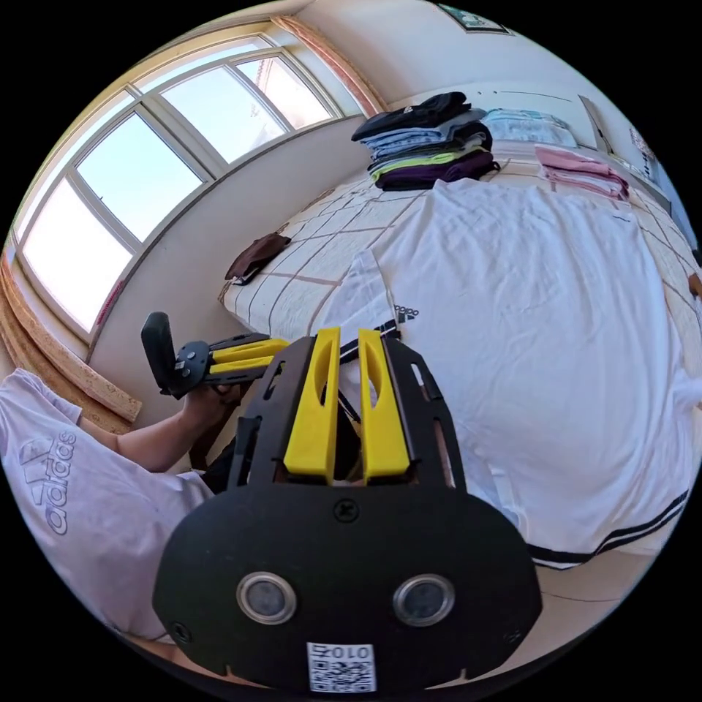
Which sits in front relative to the camera, the point at <207, 275> or the point at <380, 456>? Return JSON.
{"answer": "point at <380, 456>"}
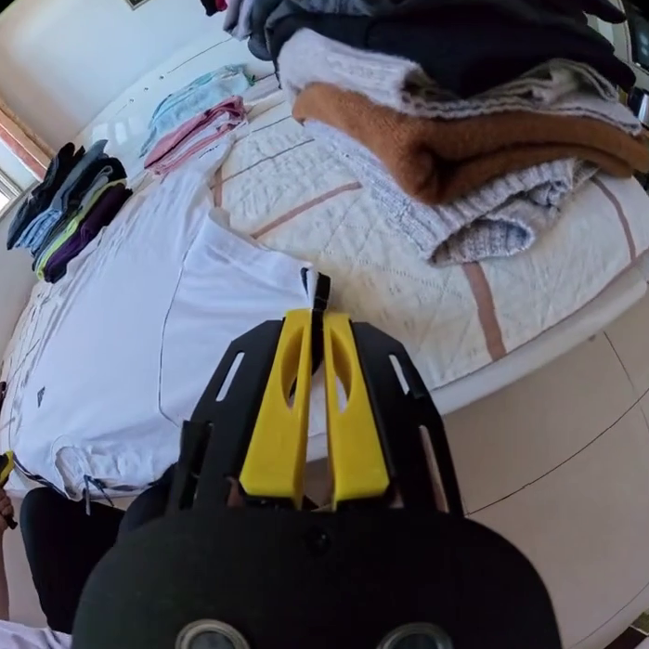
Which sits in front relative to the camera, the point at <488, 416> or the point at <514, 171>? Return JSON.
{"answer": "point at <514, 171>"}
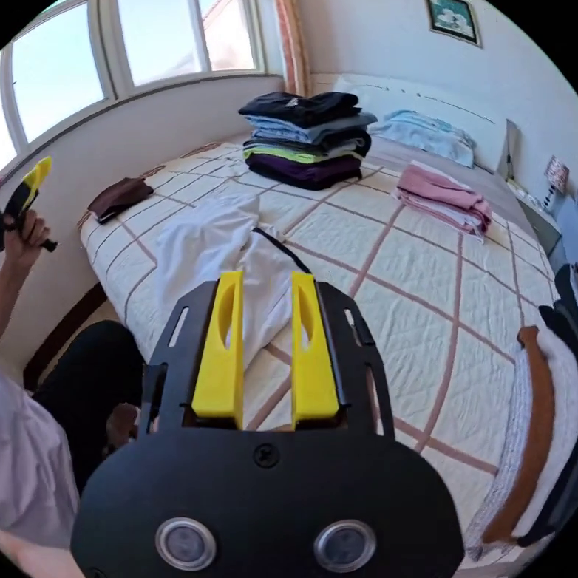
Which sits in front relative to the camera, the point at <153, 216> or the point at <161, 466>? Return JSON.
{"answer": "point at <161, 466>"}
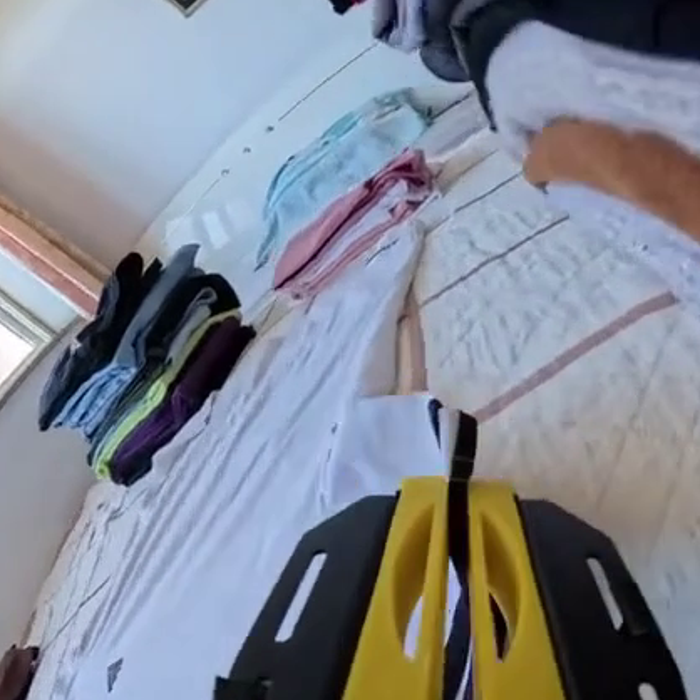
Which sits in front relative to the camera, the point at <630, 434> or the point at <429, 228>? Return JSON.
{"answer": "point at <630, 434>"}
